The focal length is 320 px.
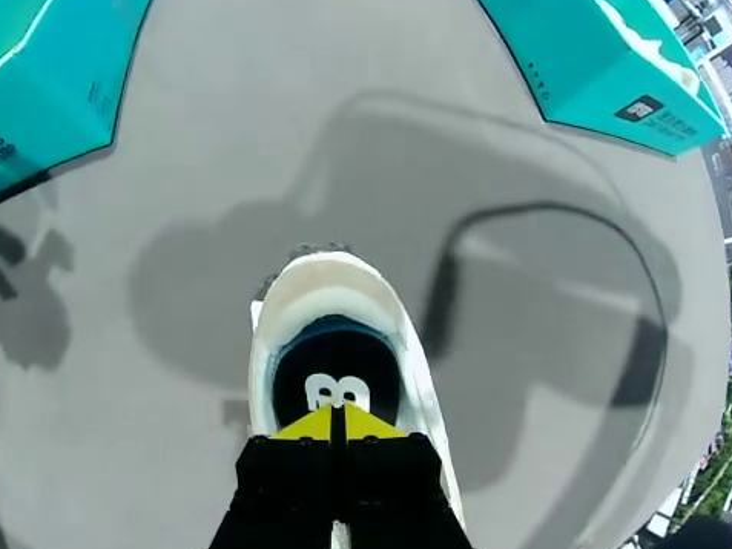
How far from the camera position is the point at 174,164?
0.684ft

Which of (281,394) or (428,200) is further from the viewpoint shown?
(428,200)

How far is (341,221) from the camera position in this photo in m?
0.225

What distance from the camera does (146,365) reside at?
188mm

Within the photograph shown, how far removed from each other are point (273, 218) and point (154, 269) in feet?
0.314

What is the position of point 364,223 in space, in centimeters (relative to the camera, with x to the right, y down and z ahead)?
(-0.1, -3.6, 22.7)

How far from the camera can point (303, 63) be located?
236 millimetres

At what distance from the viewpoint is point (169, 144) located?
8.24 inches

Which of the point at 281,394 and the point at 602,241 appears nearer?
the point at 281,394

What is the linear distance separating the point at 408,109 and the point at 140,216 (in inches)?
9.05

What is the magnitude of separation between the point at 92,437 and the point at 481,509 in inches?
13.21

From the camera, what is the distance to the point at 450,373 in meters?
0.225

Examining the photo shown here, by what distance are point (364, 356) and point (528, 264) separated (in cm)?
18.5

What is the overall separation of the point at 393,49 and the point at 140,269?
0.288 m

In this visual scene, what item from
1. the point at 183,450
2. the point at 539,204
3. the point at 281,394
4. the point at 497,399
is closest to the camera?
the point at 281,394

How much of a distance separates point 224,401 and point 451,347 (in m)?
0.165

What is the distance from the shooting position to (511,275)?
0.797ft

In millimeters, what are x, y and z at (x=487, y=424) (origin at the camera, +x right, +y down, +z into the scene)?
(98, 116, 225)

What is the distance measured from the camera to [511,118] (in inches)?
10.43

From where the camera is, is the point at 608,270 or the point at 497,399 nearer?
the point at 497,399

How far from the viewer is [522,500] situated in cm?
22.3

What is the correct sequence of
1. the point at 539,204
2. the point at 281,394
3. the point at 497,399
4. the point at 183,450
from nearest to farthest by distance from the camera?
the point at 281,394, the point at 183,450, the point at 497,399, the point at 539,204

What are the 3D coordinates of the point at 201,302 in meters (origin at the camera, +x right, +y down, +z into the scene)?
(-0.112, 0.019, 0.202)
